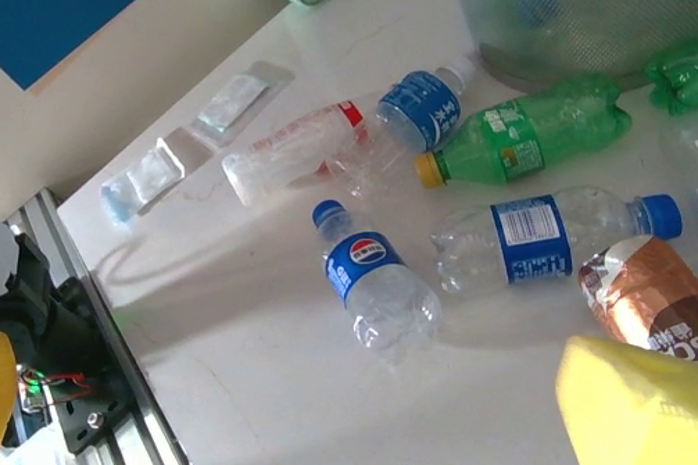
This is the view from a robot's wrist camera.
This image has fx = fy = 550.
Moving forward 60 centimetres along where it's aimed, does the hand stay short of the yellow cap seen at (425, 163)? Reply YES or NO. Answer: NO
Estimate how much forward motion is left before the fingertips draw level with the green bottle seen at (529, 132). Answer: 31 centimetres
How far must I translate sideways so my jaws align with the green bottle seen at (529, 132)? Answer: right by 18 centimetres
